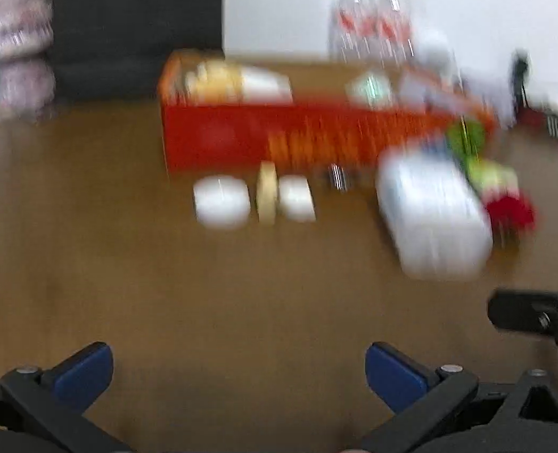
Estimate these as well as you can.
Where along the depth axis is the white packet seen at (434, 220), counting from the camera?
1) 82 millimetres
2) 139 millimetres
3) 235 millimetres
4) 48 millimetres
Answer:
3
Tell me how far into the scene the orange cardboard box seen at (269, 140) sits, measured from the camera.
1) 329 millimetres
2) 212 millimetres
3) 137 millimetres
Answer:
1
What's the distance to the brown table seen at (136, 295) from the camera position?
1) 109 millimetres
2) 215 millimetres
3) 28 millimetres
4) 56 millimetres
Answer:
2
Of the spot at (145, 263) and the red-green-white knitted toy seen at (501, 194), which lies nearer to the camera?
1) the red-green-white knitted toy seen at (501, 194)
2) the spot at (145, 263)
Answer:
2
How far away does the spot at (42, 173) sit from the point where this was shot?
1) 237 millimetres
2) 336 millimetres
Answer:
2
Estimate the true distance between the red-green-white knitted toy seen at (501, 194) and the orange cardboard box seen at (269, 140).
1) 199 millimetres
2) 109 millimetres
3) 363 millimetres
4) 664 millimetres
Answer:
1
